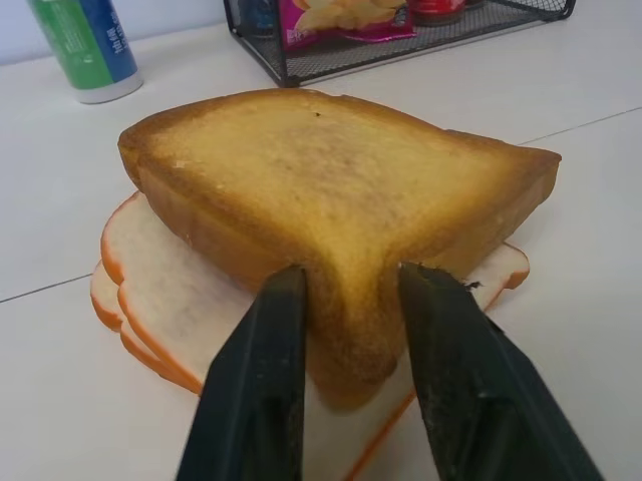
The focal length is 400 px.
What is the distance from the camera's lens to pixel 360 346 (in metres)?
0.086

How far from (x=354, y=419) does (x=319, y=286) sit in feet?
0.112

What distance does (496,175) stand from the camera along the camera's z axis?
0.431 feet

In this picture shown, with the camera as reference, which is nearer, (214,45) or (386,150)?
(386,150)

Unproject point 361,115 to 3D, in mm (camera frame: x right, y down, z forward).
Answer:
(17, -53, 166)

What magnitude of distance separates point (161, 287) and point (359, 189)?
7.1 cm

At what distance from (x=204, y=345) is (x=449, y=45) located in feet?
1.187

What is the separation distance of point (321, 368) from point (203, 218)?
0.173 ft

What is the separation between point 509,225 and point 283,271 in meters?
0.079

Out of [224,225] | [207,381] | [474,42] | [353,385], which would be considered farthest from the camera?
[474,42]

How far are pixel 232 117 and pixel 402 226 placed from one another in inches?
3.52

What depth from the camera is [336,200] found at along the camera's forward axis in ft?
0.382

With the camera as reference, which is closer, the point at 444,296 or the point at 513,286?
the point at 444,296

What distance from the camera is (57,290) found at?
17.9cm

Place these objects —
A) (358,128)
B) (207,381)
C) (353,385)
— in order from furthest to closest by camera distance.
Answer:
1. (358,128)
2. (353,385)
3. (207,381)

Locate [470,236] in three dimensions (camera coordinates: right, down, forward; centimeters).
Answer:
(4.2, -0.2, 11.2)

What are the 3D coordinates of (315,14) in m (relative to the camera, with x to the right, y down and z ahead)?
(-0.005, -0.196, 0.337)

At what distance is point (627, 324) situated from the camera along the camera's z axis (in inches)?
5.70

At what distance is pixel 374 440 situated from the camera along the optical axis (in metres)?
0.100

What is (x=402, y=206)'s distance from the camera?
0.116 metres

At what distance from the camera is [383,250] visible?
3.99 inches

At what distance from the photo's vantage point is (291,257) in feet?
0.319

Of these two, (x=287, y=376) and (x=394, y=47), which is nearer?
(x=287, y=376)
